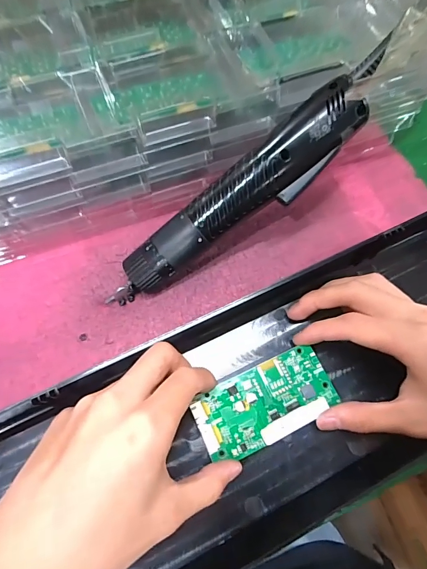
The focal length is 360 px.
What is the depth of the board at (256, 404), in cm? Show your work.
Edges: (201, 438), (327, 374)
True size parallel to the image plane: about 9.4 cm
Apparent size = sqrt((327 - 201)^2 + (438 - 374)^2) = 141 px
Depth = focal length * true size / apparent size = 360 * 9.4 / 141 = 24.0 cm
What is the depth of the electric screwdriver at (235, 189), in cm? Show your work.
Edges: (124, 304), (362, 98)
True size parallel to the image plane: about 22.1 cm
Apparent size = sqrt((362 - 124)^2 + (304 - 98)^2) = 315 px
Depth = focal length * true size / apparent size = 360 * 22.1 / 315 = 25.3 cm
